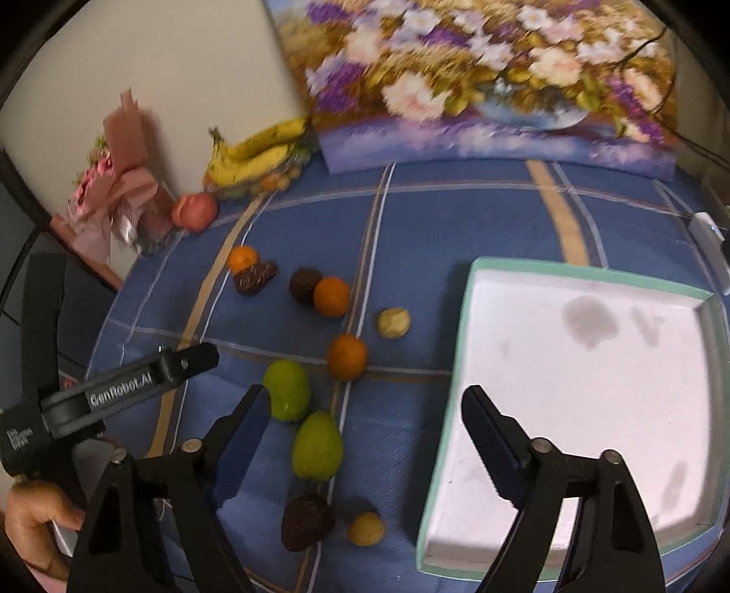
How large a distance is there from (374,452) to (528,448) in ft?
0.473

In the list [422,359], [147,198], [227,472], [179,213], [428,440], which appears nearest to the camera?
[227,472]

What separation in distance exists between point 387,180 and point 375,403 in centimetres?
28.1

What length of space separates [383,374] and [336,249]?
15.1 cm

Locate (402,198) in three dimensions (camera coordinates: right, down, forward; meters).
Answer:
(0.046, -0.136, 0.312)

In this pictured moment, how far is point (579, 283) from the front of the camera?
0.186 m

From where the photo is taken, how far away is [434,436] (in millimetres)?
183

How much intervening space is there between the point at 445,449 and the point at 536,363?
9.7 cm

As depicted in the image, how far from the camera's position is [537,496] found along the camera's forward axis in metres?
0.048

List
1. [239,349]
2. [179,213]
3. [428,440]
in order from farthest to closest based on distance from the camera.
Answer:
[179,213]
[239,349]
[428,440]

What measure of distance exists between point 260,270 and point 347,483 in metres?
0.235

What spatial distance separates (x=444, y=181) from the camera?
12.19 inches

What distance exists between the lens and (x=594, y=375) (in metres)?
0.158

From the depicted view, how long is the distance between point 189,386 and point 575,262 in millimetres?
426

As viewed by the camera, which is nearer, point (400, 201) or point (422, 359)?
point (422, 359)

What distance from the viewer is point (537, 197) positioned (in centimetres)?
25.3

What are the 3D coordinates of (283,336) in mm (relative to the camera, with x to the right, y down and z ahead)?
(-78, 23, 266)

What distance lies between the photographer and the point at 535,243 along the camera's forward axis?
8.89 inches

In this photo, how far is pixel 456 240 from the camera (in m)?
0.257

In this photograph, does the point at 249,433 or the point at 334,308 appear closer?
the point at 249,433

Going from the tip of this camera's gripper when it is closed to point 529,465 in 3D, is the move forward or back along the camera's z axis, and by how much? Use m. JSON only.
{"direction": "back", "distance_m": 0.068}

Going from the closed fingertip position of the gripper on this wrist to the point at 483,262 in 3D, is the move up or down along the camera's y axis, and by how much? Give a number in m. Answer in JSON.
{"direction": "up", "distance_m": 0.077}

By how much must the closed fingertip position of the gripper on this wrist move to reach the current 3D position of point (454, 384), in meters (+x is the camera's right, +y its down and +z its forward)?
(0.057, 0.009, 0.040)

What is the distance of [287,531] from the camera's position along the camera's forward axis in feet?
0.493

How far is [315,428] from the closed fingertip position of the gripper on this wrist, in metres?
0.077

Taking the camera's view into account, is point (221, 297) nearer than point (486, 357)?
No

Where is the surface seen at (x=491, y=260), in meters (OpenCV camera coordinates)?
(0.102, -0.042, 0.204)
